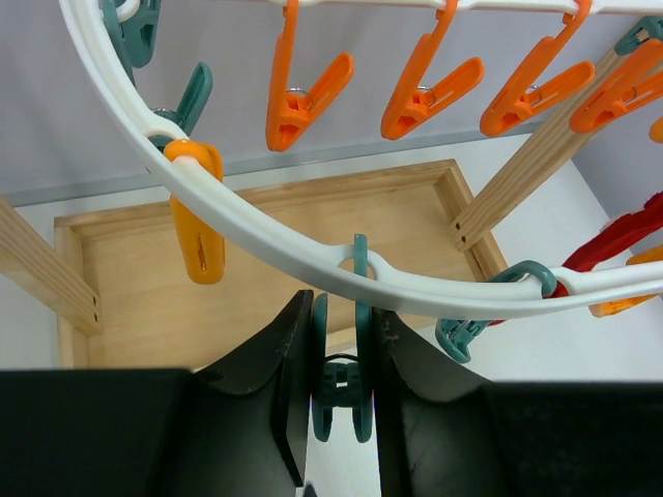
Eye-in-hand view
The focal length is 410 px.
### Side offset from my fingertips to the orange plastic peg located at (412, 104)? Tell me briefly.
Looks like 3.4 cm to the right.

### how far ahead of the gripper tips is the orange plastic peg located at (412, 104) along its axis
Tell me briefly.
About 9.6 cm.

